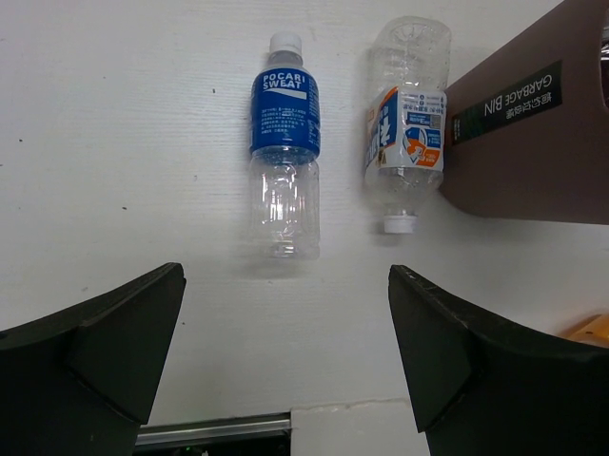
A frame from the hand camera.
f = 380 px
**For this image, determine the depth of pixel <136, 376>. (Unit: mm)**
Around 109 millimetres.

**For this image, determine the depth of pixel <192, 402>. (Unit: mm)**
Around 361 millimetres.

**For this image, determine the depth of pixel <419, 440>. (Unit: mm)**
Around 404 millimetres.

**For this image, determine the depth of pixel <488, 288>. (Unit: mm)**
Around 417 millimetres.

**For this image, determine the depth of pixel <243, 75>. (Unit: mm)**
Around 364 millimetres.

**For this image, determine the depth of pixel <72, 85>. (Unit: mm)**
Around 336 millimetres.

